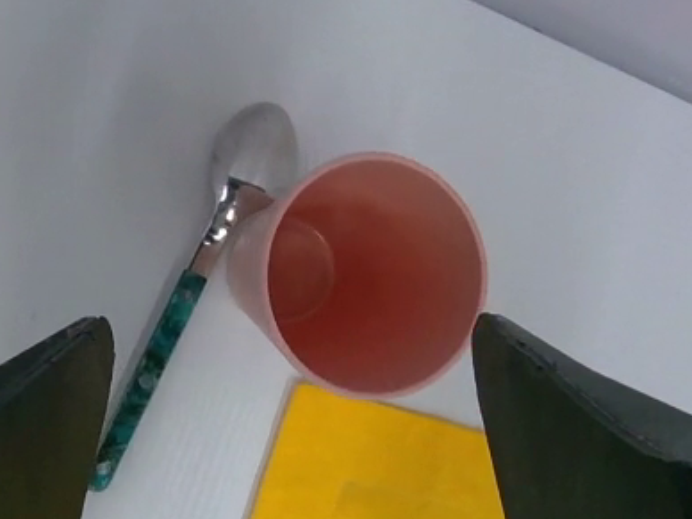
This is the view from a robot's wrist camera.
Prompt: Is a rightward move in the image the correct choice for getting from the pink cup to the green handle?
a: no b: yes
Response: a

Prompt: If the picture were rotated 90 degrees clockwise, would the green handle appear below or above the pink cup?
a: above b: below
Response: a

